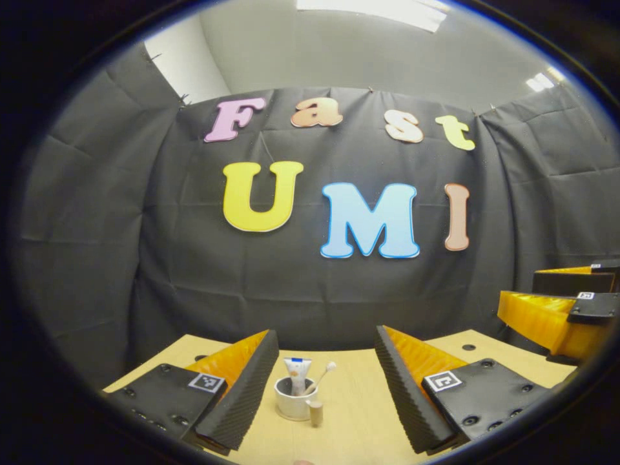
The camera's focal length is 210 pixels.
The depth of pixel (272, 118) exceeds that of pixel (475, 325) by twenty-eight centimetres.
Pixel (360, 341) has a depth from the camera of seventy-six centimetres.
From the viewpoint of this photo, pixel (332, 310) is seventy-eight centimetres away.
